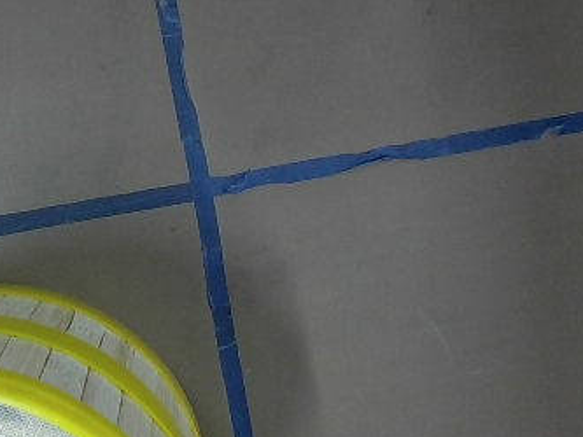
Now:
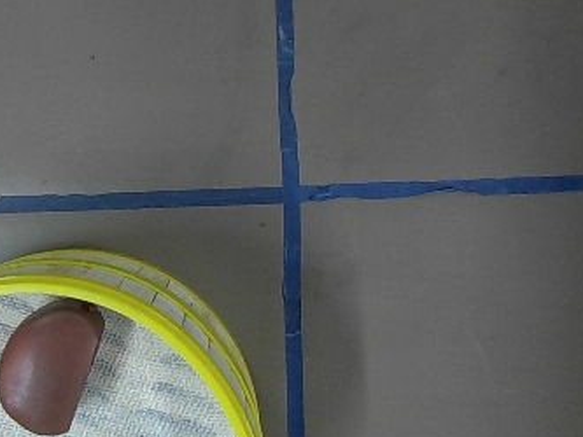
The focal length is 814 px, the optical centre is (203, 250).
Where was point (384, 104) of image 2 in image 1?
[294, 69]
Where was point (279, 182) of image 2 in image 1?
[185, 177]
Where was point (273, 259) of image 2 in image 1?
[192, 266]
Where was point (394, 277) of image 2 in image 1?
[332, 266]
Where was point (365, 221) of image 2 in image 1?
[290, 208]
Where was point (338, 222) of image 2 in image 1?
[260, 214]
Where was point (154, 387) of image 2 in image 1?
out of view
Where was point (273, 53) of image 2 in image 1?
[155, 25]
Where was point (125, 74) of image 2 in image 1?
out of view
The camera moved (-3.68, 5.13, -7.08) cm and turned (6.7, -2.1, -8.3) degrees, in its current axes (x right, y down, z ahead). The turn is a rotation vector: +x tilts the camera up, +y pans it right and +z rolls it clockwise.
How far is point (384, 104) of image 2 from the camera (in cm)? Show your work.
In image 1: (294, 69)
Lens distortion: small
Without the rotation = (294, 69) rotated by (-6.7, 2.1, 8.3) degrees = (340, 183)
Parallax in y = 183 - 104 = 79 px
Pixels from centre = 183 - 250 = -67 px
Depth = (focal length · move down - pixels from centre · move ahead) / parallax = (814 · 5.13 - (-67) · (-7.08)) / 79 = (4175.82 - 474.36) / 79 = 3701.46 / 79 = 46.9 cm
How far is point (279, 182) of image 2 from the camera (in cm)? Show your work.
In image 1: (185, 177)
Lens distortion: small
Without the rotation = (185, 177) rotated by (-6.7, 2.1, 8.3) degrees = (219, 272)
Parallax in y = 272 - 182 = 90 px
Pixels from centre = 272 - 250 = 22 px
Depth = (focal length · move down - pixels from centre · move ahead) / parallax = (814 · 5.13 - 22 · (-7.08)) / 90 = (4175.82 - (-155.76)) / 90 = 4331.58 / 90 = 48.1 cm
